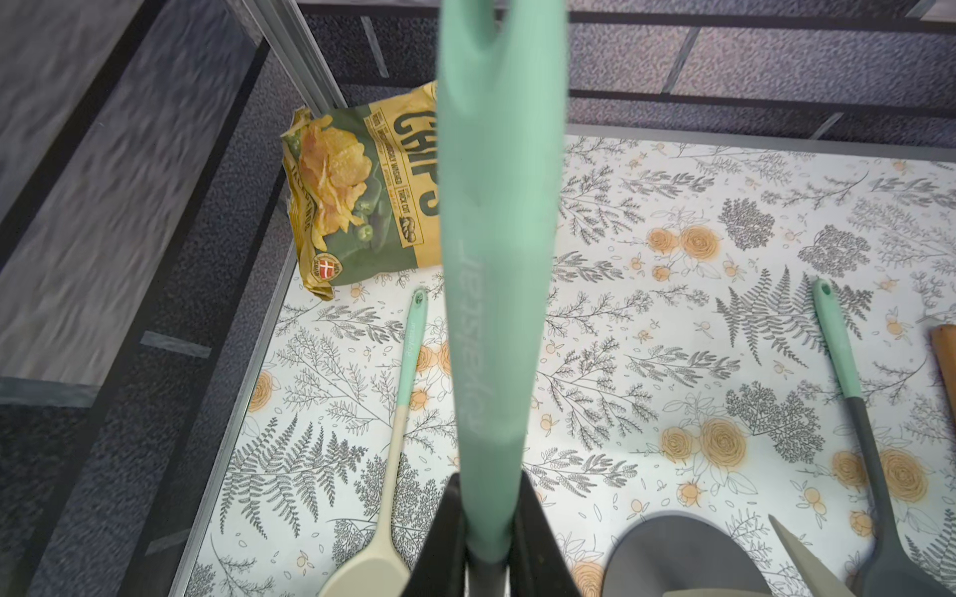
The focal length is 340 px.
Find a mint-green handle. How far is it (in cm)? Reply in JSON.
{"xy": [419, 299], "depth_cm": 36.7}
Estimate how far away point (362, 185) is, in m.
0.308
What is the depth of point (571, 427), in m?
0.319
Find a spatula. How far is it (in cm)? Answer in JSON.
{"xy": [373, 573], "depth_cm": 28.4}
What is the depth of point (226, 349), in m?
0.368
